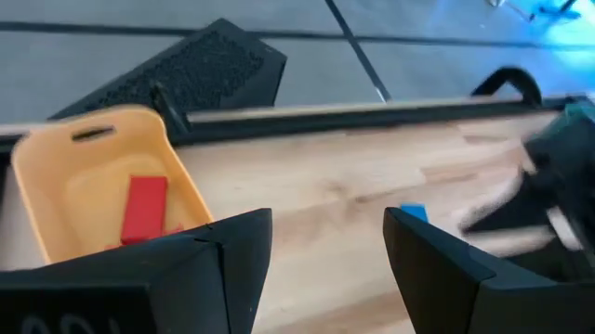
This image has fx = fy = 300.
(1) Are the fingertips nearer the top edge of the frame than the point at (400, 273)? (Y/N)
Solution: Y
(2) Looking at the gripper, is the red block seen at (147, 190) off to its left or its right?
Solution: left
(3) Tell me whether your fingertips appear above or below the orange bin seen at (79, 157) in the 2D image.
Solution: below
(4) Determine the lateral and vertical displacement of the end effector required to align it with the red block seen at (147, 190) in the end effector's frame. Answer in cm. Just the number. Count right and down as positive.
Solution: -15, 5
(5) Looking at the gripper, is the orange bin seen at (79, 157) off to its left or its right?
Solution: left
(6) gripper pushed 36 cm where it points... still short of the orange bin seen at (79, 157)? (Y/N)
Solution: N
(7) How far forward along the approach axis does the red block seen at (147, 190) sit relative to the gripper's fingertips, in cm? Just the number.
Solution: 15
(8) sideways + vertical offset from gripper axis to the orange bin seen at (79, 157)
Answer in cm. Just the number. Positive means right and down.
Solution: -20, 2
